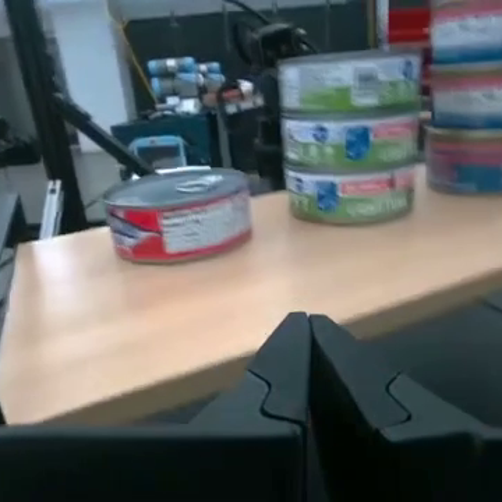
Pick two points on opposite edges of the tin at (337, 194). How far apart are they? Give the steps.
Real span ≈ 7.7 cm
Edges: (289, 195), (413, 194)
Span in the image = √((413 - 289)² + (195 - 194)²) = 124 px
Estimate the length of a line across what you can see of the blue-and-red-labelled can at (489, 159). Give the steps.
Real span ≈ 4.1 cm
Edges: (489, 130), (489, 193)
Span in the image = 193 - 130 = 63 px
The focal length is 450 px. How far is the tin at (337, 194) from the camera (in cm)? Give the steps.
Depth = focal length × real span / span in the image = 450 × 7.7 / 124 = 27.9 cm
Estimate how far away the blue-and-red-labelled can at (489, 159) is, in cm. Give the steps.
Depth = focal length × real span / span in the image = 450 × 4.1 / 63 = 29.3 cm
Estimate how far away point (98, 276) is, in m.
0.23
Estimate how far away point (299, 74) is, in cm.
25.5
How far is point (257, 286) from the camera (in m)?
0.21
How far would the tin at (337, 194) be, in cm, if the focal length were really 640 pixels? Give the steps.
Depth = focal length × real span / span in the image = 640 × 7.7 / 124 = 39.7 cm
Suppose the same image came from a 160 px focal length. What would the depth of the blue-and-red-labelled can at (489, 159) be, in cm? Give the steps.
Depth = focal length × real span / span in the image = 160 × 4.1 / 63 = 10.4 cm
